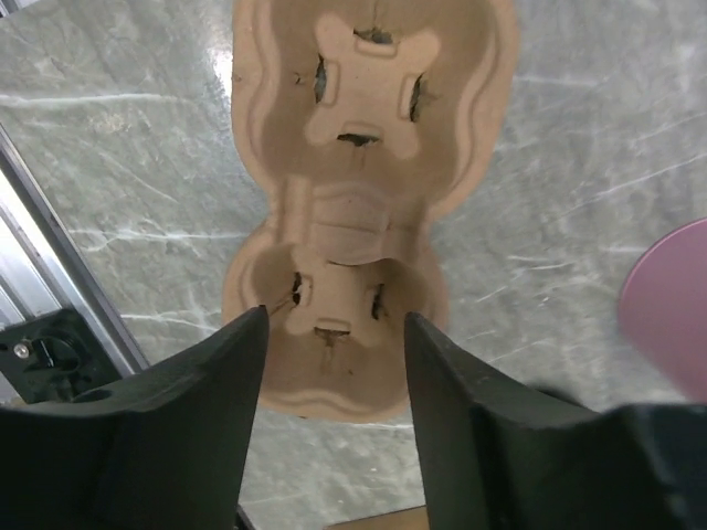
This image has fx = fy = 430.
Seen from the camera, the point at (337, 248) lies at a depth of 19.3 cm.
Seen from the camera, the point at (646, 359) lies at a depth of 28.7 cm.
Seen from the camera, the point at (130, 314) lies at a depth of 28.7 cm.
